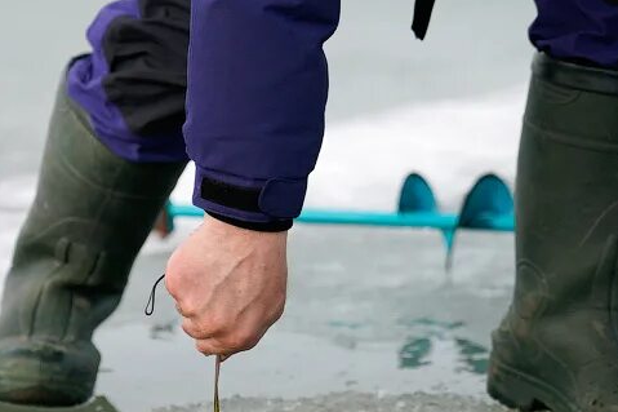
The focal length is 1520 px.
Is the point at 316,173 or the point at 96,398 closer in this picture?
the point at 96,398

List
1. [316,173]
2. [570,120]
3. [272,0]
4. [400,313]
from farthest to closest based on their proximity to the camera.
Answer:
[316,173], [400,313], [570,120], [272,0]

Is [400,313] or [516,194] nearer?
[516,194]

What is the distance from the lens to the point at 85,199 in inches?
84.0

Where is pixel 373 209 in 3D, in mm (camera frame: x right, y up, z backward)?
(133, -8, -3132)

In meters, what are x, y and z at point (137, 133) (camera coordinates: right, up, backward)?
(-0.23, 0.10, -2.05)

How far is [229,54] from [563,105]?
0.63 meters

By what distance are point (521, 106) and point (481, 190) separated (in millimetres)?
1397

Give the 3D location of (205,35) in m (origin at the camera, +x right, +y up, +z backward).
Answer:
(-0.10, 0.17, -1.54)

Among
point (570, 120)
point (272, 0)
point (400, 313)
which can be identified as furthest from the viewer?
point (400, 313)

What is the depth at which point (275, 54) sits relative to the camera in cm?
151

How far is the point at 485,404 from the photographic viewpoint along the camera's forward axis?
83.1 inches

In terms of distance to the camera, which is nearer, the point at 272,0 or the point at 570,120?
the point at 272,0

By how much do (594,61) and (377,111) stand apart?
2.05m

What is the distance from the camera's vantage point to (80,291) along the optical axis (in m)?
2.20

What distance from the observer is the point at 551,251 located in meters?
2.05

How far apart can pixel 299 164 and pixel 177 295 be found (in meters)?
0.19

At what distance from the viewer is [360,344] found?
94.0 inches

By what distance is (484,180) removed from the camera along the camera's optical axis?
265 centimetres

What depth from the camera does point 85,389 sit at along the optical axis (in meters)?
2.15

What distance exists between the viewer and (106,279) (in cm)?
220

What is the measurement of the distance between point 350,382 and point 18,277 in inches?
20.1

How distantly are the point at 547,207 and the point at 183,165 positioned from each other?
0.51 meters
